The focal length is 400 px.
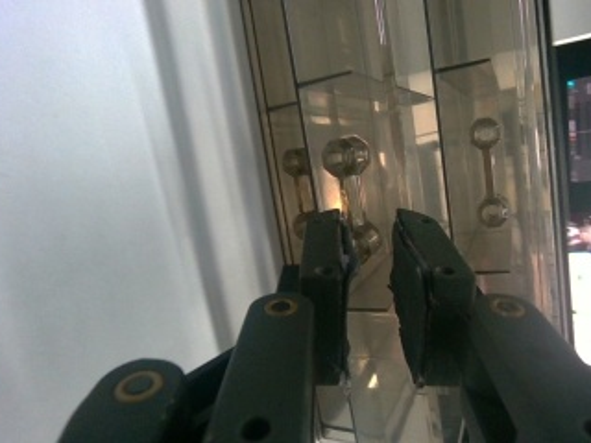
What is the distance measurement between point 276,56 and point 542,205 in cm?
11.2

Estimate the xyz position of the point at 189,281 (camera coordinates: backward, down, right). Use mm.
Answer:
(-136, 20, -34)

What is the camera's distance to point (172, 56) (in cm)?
13.4

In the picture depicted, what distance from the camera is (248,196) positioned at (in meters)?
0.162

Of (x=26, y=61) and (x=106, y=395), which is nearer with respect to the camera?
(x=106, y=395)

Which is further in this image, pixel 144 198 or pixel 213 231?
pixel 213 231

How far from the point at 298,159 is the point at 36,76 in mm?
88

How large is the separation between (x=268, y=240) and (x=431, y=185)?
7.3cm

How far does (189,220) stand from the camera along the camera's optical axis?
137mm

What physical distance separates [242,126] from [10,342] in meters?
0.103

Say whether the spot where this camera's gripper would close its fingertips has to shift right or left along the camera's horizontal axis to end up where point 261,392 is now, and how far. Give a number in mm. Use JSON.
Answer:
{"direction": "left", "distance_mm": 24}

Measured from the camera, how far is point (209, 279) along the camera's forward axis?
0.469 ft

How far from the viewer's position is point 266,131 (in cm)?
16.9

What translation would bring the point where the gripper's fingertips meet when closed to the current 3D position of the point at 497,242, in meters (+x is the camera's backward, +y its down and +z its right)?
(-0.013, 0.000, 0.046)

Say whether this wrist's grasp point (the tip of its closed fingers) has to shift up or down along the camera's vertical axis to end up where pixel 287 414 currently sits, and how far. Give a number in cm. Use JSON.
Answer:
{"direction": "down", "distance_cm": 1.7}

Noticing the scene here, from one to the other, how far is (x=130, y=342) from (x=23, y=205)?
0.045 m

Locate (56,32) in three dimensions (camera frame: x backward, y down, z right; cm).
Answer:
(-10.5, -4.7, -5.9)

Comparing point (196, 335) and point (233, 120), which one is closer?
point (196, 335)

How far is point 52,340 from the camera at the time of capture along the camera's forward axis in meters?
0.100

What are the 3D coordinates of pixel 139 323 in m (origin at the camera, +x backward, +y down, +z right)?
(-0.120, 0.030, -0.044)

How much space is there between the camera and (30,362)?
96 mm

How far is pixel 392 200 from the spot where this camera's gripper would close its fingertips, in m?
0.021

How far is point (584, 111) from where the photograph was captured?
4.470 feet

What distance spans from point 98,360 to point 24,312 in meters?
0.023

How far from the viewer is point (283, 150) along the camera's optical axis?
165 millimetres

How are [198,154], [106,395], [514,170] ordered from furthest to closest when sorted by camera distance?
[198,154], [514,170], [106,395]

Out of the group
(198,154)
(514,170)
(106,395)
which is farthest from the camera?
(198,154)
